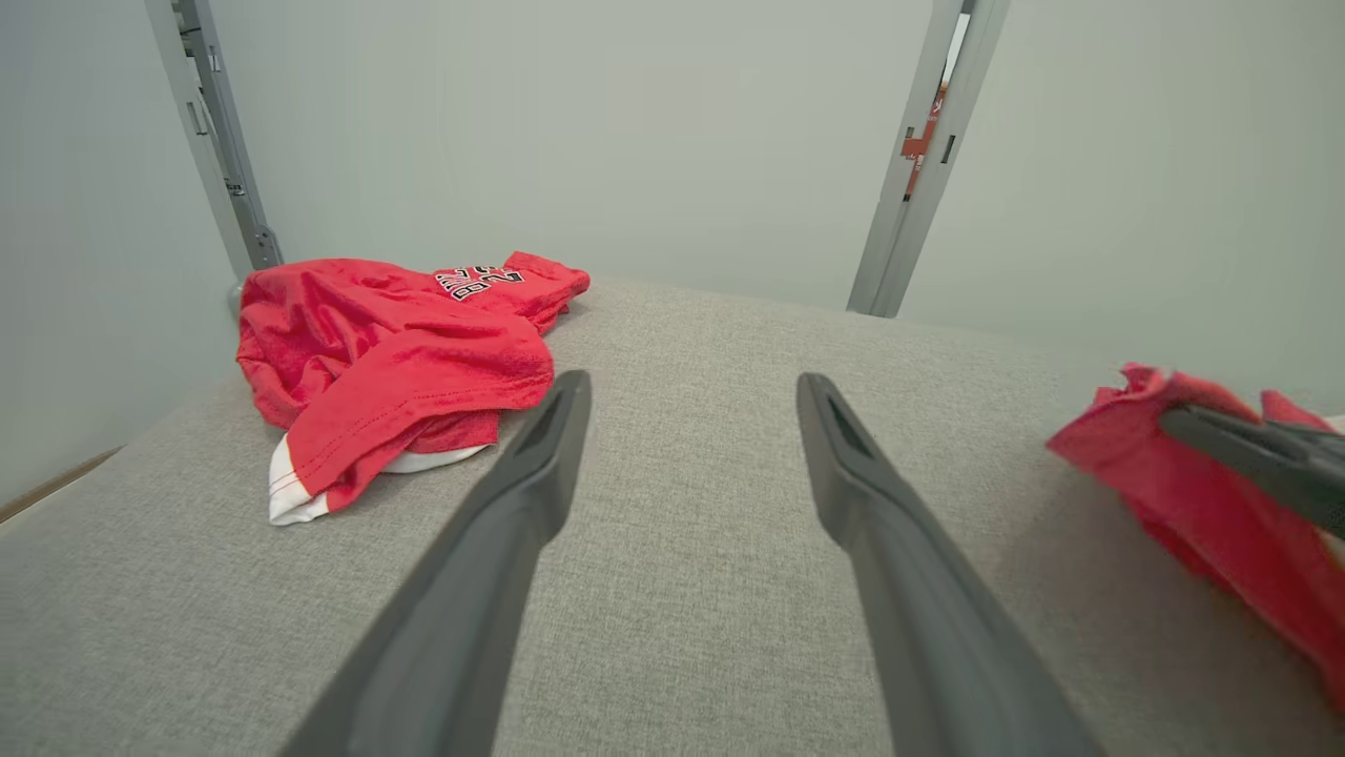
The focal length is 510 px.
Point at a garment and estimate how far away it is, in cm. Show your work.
Pixel: (427, 338)
Opposite edges: (254, 401), (543, 342)
Apparent size = sqrt((543 - 254)^2 + (401 - 342)^2) = 295 px
Physical size ≈ 15.0 cm
Depth = focal length * physical size / apparent size = 510 * 15.0 / 295 = 25.9 cm
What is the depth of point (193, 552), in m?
0.21
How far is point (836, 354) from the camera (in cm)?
38.1
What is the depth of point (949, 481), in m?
0.28
